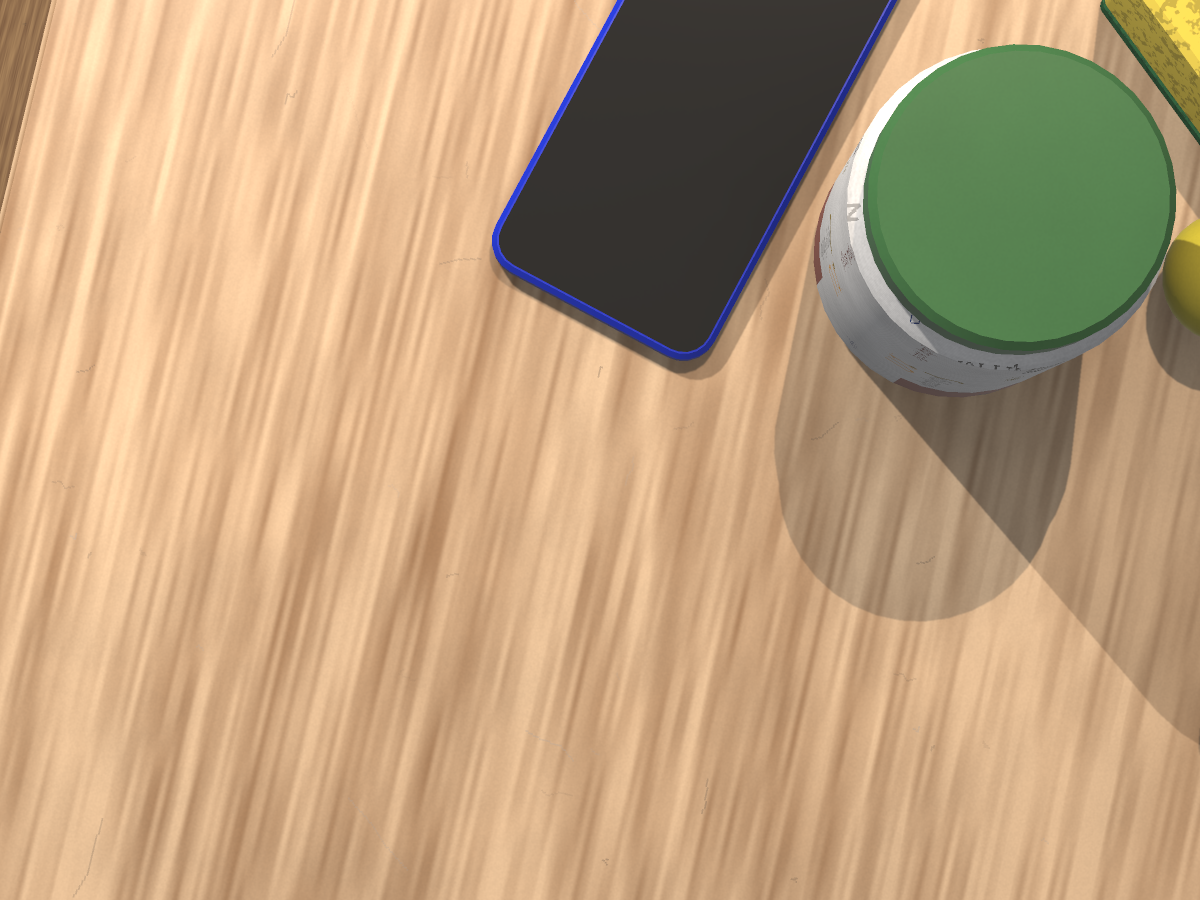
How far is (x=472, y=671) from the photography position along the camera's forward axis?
2.322 feet

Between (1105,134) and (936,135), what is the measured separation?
40 millimetres

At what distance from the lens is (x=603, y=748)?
707mm

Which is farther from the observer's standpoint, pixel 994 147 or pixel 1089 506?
pixel 1089 506

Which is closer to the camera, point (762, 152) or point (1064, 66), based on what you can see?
point (1064, 66)

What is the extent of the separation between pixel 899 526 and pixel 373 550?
0.493ft

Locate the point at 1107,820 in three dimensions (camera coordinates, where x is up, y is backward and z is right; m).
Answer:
(-0.105, -0.706, 0.144)

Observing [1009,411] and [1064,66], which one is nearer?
[1064,66]

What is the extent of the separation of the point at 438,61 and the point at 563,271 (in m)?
0.07

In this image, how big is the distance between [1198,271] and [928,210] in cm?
12.2

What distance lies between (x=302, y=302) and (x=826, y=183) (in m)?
0.15

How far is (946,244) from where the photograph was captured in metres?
0.59

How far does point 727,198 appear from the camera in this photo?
2.317 ft

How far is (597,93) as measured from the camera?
27.86 inches

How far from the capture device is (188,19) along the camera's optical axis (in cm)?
71.7

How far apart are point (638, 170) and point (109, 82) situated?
15.5 centimetres

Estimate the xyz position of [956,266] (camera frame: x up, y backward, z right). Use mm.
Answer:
(44, -594, 85)

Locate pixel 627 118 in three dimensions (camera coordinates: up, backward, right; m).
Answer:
(0.094, -0.707, 0.008)

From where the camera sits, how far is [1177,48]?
67.9 centimetres

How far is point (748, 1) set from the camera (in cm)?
70.9

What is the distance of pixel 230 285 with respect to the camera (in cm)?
71.3
